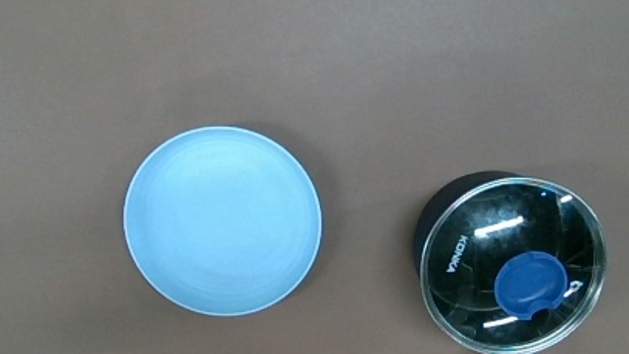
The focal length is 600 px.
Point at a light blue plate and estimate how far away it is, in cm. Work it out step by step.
Location: (221, 206)
Edge pixels: (124, 221), (320, 221)
Size in pixels = 320 − 124 = 196 px
Actual size ≈ 19.8 cm
Depth = focal length × actual size / size in pixels = 600 × 19.8 / 196 = 60.6 cm
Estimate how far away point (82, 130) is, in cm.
61.0
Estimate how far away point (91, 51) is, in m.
0.593
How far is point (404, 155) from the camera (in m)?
0.611
